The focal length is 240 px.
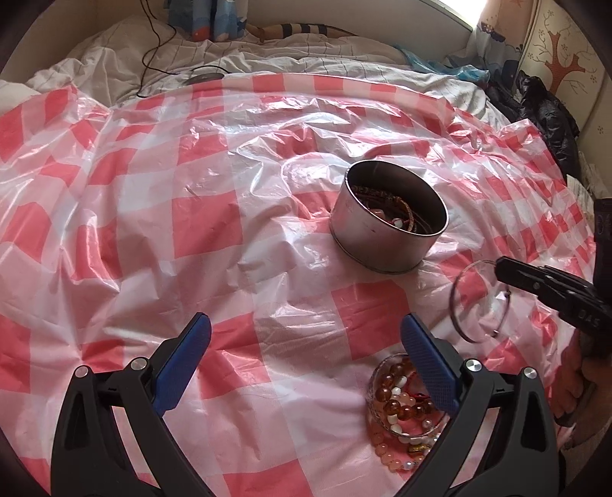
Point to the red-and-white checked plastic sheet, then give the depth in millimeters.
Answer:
(191,214), 172 millimeters

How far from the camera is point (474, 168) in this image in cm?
32.0

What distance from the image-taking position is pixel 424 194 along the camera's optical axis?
208 mm

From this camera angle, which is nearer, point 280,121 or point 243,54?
point 280,121

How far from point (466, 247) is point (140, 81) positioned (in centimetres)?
74.0

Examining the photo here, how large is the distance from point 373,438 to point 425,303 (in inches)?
4.43

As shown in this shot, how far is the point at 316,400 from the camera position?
0.127 metres

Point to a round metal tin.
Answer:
(388, 220)

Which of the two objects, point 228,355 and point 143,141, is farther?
point 143,141

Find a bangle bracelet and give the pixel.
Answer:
(478, 302)

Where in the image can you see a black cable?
(153, 51)

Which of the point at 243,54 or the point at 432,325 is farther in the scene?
the point at 243,54

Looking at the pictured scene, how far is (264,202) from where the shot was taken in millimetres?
196

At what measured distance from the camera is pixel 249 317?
5.91 inches

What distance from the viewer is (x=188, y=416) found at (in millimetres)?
108

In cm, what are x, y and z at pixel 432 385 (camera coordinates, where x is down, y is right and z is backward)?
(5.3, 5.0, -7.1)

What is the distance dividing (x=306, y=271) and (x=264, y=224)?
52 mm

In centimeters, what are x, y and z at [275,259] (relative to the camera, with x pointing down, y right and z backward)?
(0.7, -2.1, -17.6)

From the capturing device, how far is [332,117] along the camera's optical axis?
1.030ft

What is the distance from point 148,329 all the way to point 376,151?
325 millimetres

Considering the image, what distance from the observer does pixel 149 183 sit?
0.182 meters
